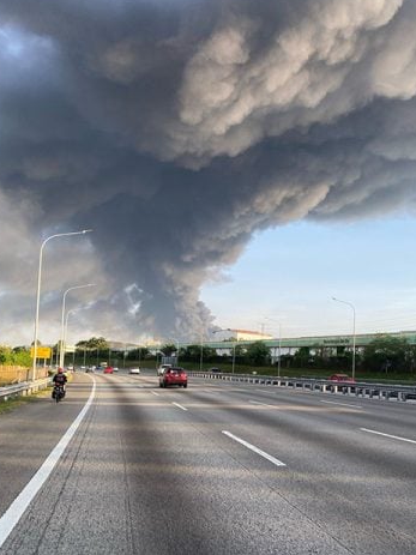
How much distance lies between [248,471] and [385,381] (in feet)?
198

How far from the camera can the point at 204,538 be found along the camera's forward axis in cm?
485

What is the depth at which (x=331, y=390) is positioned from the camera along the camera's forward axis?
141 feet

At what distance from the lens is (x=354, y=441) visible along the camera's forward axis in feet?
38.3

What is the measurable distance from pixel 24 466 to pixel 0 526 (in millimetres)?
3405

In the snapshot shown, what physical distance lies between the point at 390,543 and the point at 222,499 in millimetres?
2216

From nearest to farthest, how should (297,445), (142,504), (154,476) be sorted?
(142,504), (154,476), (297,445)

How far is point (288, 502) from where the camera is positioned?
6.18 metres

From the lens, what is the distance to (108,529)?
16.9 ft

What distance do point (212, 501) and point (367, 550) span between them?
85.8 inches

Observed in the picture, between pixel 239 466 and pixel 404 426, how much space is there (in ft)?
29.6

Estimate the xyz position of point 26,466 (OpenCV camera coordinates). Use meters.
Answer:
(-2.77, 2.92, 8.46)

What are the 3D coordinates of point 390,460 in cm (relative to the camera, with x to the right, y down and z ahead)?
(312, 316, 918)

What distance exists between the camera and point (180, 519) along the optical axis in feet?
17.9

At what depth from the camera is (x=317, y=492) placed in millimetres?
6723

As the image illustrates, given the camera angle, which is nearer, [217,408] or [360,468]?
[360,468]

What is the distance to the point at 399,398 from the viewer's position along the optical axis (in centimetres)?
3140

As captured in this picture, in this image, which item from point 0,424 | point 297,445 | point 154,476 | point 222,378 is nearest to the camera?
point 154,476

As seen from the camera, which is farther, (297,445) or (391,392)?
(391,392)

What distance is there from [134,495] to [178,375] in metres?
35.4

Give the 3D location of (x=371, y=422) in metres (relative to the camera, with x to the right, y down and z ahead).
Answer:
(4.96, 4.44, 16.40)

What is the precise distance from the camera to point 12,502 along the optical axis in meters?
6.15

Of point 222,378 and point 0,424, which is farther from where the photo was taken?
point 222,378
